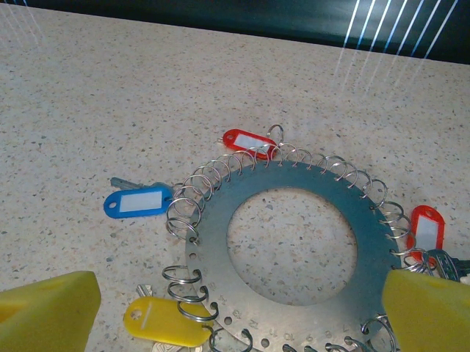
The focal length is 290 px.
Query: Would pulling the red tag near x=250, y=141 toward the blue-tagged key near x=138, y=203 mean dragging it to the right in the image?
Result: no
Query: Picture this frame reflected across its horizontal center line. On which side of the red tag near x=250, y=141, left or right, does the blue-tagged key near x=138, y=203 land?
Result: left
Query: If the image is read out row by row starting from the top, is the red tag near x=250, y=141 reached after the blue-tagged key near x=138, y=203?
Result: no
